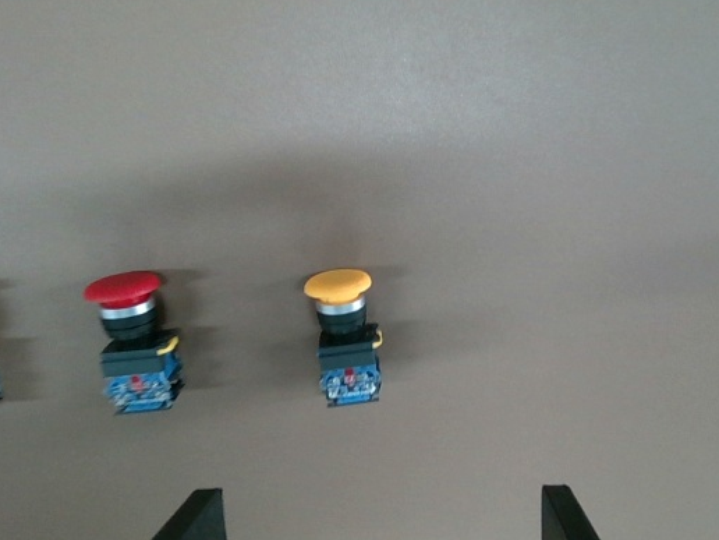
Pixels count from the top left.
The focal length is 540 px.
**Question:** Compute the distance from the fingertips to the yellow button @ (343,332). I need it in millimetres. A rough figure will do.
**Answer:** 164 millimetres.

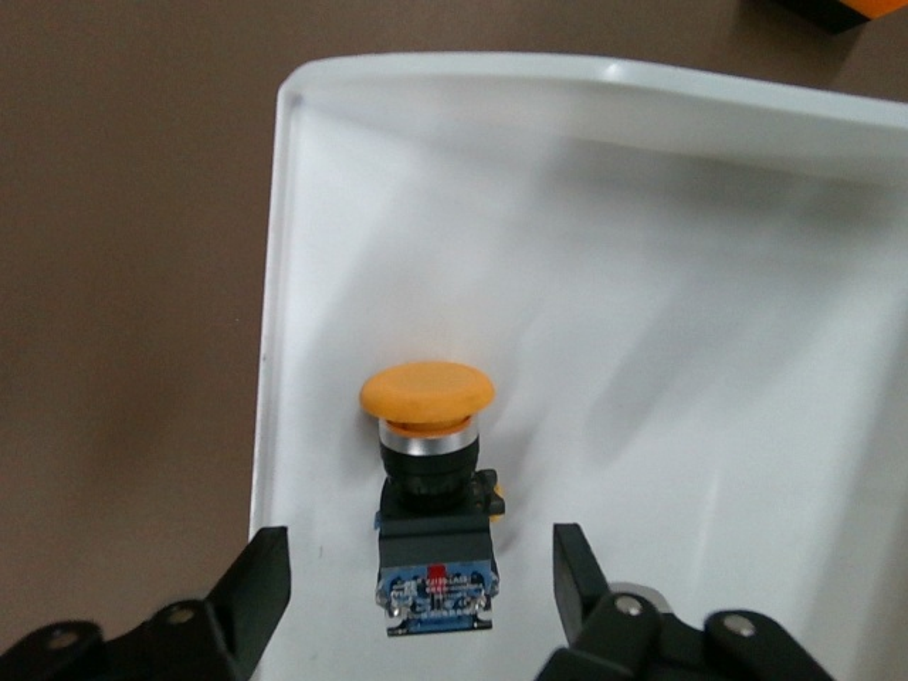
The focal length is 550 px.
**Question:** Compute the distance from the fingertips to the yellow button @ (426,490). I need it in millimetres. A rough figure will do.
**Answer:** 22 millimetres.

